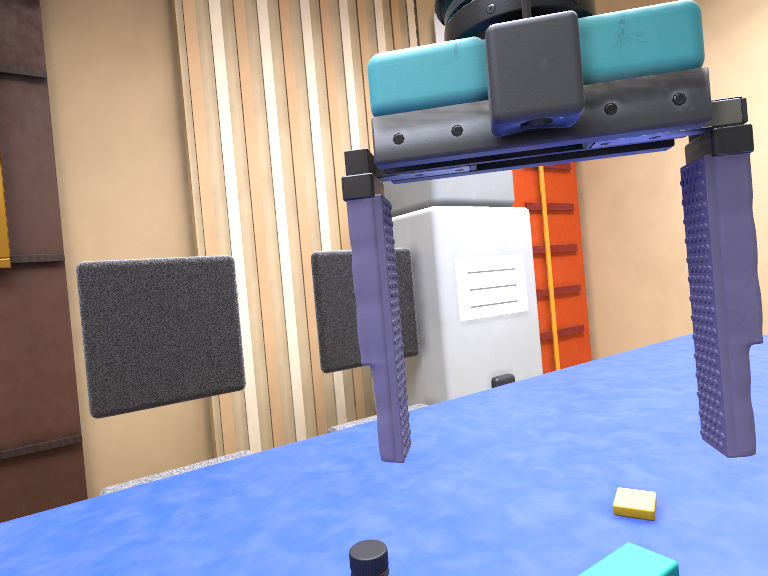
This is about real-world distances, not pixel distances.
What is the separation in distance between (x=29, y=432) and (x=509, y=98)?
2234 millimetres

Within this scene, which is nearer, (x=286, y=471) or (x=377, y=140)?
(x=377, y=140)

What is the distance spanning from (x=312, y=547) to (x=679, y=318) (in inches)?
131.43

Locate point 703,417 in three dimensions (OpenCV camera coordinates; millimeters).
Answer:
(137, 56, 214)

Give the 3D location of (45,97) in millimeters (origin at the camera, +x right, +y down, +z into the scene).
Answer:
(-1301, -732, 1912)

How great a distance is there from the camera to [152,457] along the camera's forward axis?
214.4cm

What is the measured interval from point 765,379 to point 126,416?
221.2 centimetres

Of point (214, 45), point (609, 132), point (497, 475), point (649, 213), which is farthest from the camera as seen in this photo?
point (649, 213)

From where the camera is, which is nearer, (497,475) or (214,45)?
(497,475)

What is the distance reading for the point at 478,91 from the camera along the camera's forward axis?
0.199 meters

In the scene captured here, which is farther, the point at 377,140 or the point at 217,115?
the point at 217,115

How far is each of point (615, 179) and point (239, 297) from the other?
2749 millimetres

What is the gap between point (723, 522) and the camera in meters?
0.569

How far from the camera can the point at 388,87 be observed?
20.6 centimetres

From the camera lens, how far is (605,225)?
3625mm

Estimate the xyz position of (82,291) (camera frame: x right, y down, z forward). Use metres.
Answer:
(-0.900, 0.010, 1.484)

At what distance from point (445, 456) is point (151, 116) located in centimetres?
204.3

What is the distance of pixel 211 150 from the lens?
225.7cm

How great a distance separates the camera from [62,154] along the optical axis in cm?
200.4

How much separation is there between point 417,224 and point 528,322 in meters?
0.729

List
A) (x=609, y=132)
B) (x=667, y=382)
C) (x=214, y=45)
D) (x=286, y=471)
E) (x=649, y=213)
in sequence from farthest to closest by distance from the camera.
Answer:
(x=649, y=213) → (x=214, y=45) → (x=667, y=382) → (x=286, y=471) → (x=609, y=132)

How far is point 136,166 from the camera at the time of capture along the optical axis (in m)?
2.154

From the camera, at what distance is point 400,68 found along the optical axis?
0.205 metres
